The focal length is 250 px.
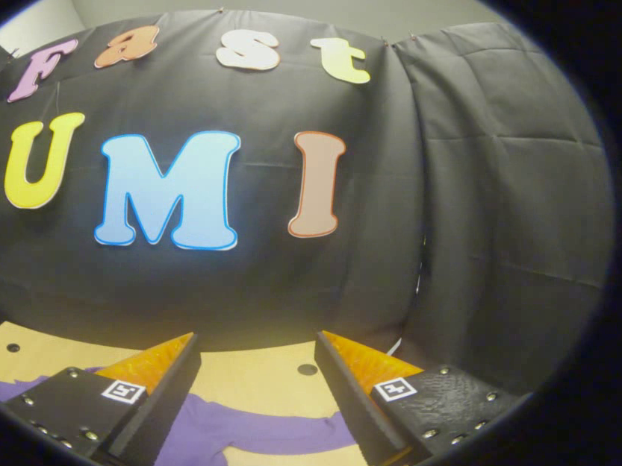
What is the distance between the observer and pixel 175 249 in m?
0.500

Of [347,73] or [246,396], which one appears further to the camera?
[347,73]

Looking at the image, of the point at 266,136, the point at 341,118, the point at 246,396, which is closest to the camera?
the point at 246,396

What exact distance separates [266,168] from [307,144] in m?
0.144

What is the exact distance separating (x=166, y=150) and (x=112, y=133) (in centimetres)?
17.5

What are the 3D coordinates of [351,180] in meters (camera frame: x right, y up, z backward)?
(0.128, 0.179, -0.715)

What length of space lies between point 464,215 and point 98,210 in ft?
3.317

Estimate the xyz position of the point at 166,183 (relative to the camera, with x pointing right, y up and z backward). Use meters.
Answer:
(-0.330, 0.134, -0.471)

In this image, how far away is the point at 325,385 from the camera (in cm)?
49.3

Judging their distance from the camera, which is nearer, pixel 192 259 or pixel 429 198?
pixel 192 259

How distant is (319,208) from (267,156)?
21.2 cm

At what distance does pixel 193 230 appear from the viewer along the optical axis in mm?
505

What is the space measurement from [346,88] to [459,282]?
2.609 ft

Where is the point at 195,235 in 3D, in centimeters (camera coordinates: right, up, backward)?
(-26.6, -0.9, -50.8)

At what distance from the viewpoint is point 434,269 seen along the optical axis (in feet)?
2.239

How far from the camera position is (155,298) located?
493 mm

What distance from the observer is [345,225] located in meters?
0.715

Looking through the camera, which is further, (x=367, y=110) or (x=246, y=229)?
(x=367, y=110)

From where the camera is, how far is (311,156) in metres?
0.628

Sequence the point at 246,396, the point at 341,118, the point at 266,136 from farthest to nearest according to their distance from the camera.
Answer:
the point at 341,118
the point at 266,136
the point at 246,396

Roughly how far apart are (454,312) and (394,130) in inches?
27.14

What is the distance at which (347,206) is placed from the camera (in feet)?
2.340

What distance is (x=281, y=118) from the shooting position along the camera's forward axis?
1.967ft
